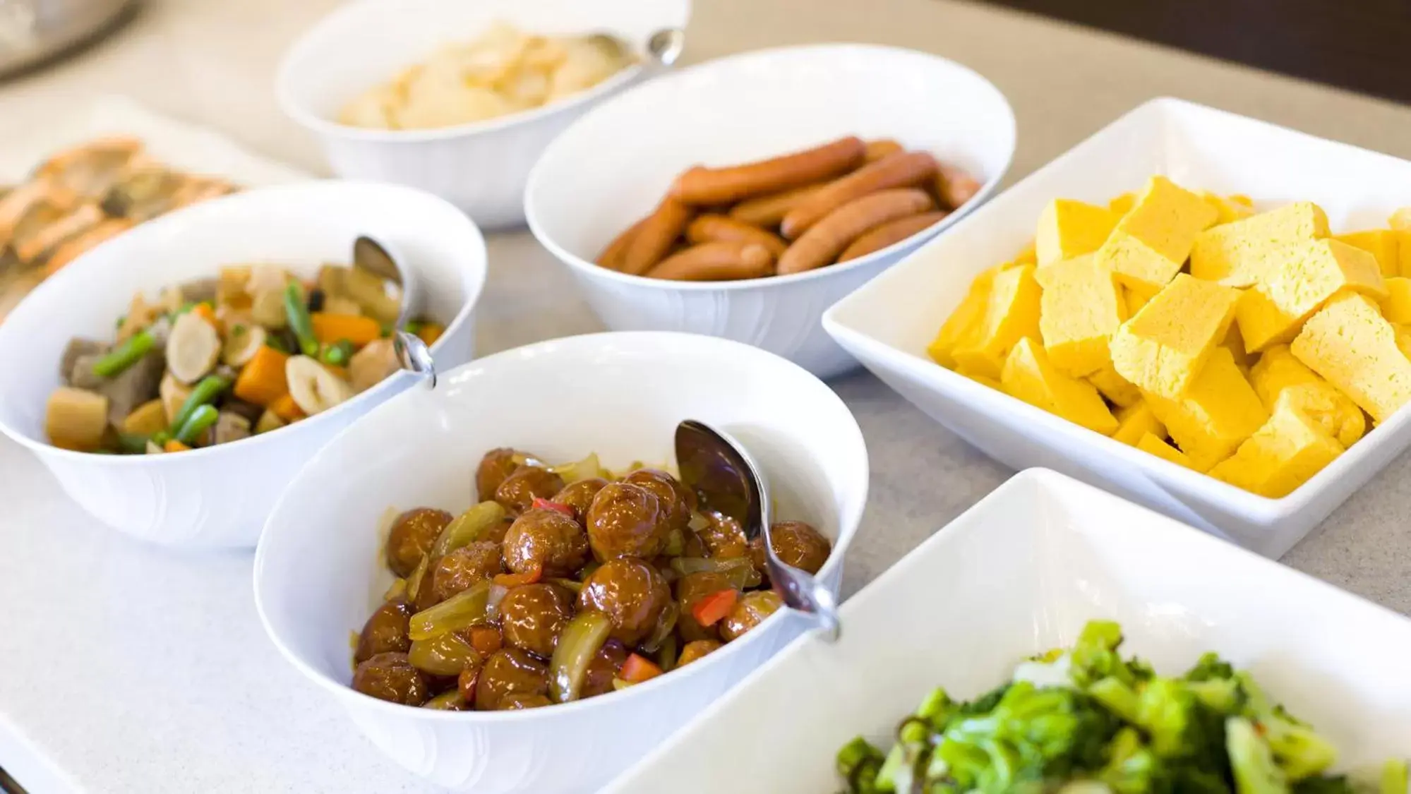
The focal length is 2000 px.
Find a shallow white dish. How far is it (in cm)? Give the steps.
Pixel: (745, 133)
Edges: (542, 243), (1004, 99)
Apparent size = √((1004 − 542)² + (243 − 99)²) = 484 px
Real size ≈ 24.8 cm
Depth = focal length × real size ÷ apparent size = 2000 × 24.8 ÷ 484 = 102.5 cm
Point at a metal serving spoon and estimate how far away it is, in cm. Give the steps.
Pixel: (749, 509)
Edges: (682, 422), (837, 636)
Apparent size = √((837 − 682)² + (636 − 422)²) = 264 px
Real size ≈ 10.4 cm
Depth = focal length × real size ÷ apparent size = 2000 × 10.4 ÷ 264 = 78.8 cm
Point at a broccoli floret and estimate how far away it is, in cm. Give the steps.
Pixel: (1286, 734)
Edges: (1235, 675), (1320, 772)
Apparent size = √((1320 − 1235)² + (772 − 675)²) = 129 px
Real size ≈ 3.9 cm
Depth = focal length × real size ÷ apparent size = 2000 × 3.9 ÷ 129 = 60.5 cm
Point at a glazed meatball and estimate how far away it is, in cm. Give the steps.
Pixel: (627, 597)
Edges: (593, 573), (659, 618)
Apparent size = √((659 − 593)² + (618 − 573)²) = 80 px
Real size ≈ 2.9 cm
Depth = focal length × real size ÷ apparent size = 2000 × 2.9 ÷ 80 = 72.5 cm
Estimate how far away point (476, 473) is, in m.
0.83
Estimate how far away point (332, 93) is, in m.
1.18
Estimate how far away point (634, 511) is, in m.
0.74
